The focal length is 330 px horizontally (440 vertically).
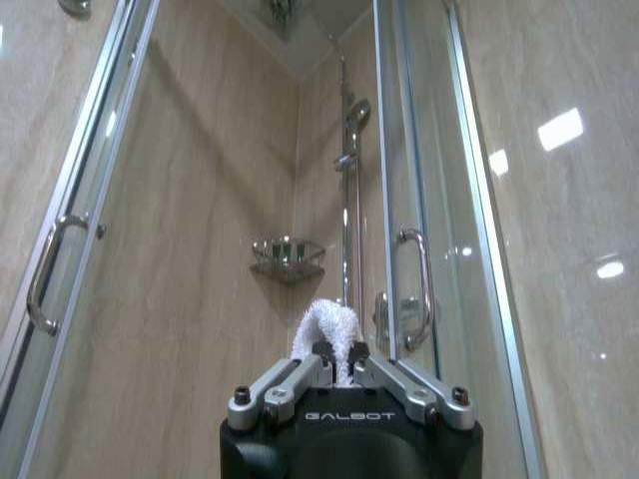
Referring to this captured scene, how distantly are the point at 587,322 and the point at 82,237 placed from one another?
103.6 centimetres

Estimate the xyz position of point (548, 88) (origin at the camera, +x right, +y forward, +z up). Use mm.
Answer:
(637, 901, 330)

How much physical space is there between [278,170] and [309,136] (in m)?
0.23

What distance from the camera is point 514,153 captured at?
36.25 inches

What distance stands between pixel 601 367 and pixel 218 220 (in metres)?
1.22

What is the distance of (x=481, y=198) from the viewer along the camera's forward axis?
916 millimetres

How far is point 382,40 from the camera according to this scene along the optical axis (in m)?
0.73

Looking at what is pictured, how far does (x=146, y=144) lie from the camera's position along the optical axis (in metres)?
1.17

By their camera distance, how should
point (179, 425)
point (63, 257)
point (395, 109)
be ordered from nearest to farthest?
1. point (63, 257)
2. point (395, 109)
3. point (179, 425)

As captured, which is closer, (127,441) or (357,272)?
(127,441)

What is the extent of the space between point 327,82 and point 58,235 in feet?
4.63

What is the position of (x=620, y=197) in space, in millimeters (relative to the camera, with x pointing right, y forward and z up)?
(676, 727, 82)

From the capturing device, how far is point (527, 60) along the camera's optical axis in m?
0.97

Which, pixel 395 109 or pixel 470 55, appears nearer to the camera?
pixel 395 109

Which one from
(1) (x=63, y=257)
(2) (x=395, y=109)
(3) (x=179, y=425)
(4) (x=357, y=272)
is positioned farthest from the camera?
(4) (x=357, y=272)

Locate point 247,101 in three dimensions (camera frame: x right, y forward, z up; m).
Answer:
(-0.359, 1.572, 0.525)

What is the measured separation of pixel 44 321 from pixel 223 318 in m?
0.73

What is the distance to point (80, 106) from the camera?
1035 mm

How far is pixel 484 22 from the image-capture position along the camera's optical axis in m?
1.11

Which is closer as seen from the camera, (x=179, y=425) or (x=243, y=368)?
(x=179, y=425)

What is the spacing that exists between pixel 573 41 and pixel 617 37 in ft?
0.30

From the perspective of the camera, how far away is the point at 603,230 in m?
0.73

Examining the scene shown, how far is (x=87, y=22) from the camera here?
1111 millimetres
